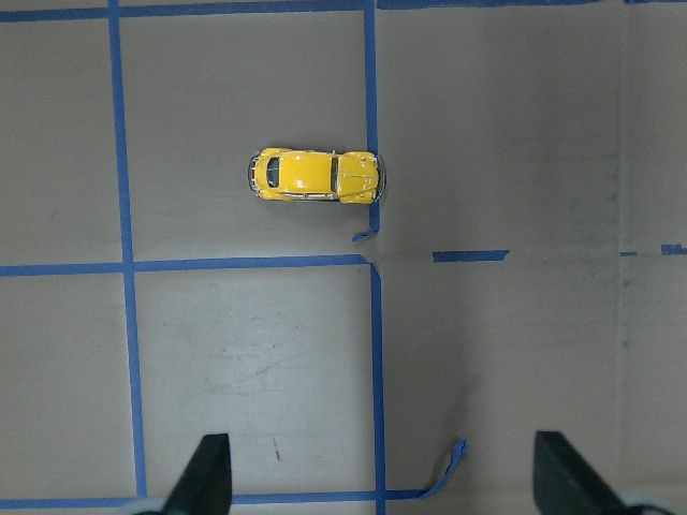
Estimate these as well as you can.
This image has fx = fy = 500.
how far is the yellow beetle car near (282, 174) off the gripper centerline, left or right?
0.069 m to the left.
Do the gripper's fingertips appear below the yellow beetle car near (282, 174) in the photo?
Yes.
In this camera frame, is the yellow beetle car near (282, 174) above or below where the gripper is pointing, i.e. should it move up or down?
Up.
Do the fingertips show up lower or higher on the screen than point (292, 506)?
Higher.
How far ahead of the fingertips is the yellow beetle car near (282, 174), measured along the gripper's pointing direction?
0.292 m.
